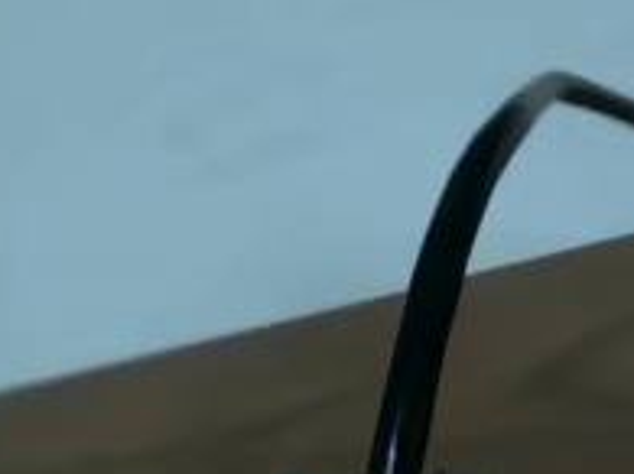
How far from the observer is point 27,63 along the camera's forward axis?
604 mm

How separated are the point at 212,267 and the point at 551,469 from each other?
25.6 cm

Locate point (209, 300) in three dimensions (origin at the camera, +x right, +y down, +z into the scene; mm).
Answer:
(-71, 42, 727)

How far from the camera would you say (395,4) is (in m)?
0.573

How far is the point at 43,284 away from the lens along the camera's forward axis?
28.32 inches

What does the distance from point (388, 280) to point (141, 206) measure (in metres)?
0.171

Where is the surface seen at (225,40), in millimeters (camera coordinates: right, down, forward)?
(-50, -111, 591)

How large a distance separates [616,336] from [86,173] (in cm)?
33.7

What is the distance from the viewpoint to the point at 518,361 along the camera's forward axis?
645mm

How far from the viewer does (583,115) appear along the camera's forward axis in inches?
24.46

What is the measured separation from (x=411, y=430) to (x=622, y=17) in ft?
1.745

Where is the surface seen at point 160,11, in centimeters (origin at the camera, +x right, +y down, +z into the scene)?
(-8.5, -12.5, 58.0)

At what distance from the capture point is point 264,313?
2.408 ft

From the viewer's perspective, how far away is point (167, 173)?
655 millimetres

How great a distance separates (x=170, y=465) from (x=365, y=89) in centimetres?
26.6

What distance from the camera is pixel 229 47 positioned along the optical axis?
0.595 meters

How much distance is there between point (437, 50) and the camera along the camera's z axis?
1.947 feet
